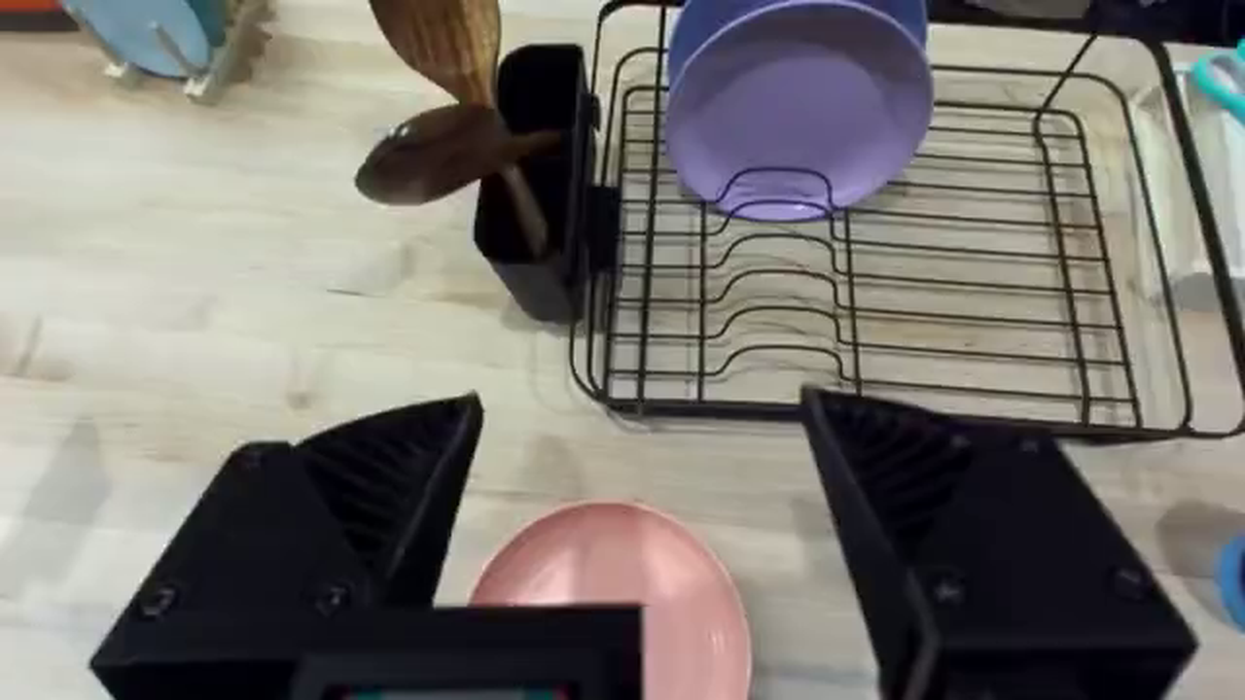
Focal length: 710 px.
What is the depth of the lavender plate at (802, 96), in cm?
46.3
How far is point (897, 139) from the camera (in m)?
0.49
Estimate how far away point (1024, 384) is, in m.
0.50
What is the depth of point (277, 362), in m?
0.50
